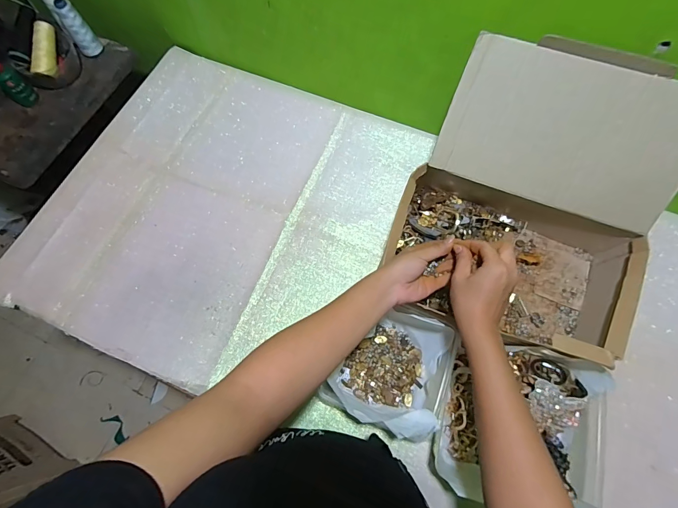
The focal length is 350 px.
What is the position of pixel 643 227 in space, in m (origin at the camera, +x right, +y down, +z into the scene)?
(0.422, -0.038, 0.514)

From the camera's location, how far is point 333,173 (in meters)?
0.670

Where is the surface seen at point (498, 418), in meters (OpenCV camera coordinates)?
(0.152, 0.156, 0.355)

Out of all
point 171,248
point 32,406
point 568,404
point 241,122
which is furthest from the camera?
point 32,406

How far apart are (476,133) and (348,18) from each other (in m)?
0.278

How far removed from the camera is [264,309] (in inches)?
22.88

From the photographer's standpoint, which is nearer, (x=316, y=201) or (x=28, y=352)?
(x=316, y=201)

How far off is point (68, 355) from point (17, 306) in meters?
0.835

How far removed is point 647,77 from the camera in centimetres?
45.5

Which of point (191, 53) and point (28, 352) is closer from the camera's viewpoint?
point (191, 53)

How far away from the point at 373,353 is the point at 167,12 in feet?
2.614

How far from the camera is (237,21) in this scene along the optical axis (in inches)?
26.09

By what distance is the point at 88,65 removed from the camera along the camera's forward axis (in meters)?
0.765

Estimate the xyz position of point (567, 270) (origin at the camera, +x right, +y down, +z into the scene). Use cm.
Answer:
(37.8, 2.6, 61.2)

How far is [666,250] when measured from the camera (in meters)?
0.634

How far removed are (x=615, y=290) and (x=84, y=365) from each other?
5.062ft

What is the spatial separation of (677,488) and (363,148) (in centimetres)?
68.6

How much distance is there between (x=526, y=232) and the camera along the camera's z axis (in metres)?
0.634

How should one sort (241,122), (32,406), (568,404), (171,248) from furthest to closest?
(32,406)
(241,122)
(171,248)
(568,404)

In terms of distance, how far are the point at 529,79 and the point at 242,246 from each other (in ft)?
1.657

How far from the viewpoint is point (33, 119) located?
28.00 inches

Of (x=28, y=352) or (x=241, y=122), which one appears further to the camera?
(x=28, y=352)

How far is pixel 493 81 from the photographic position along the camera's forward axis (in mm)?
500
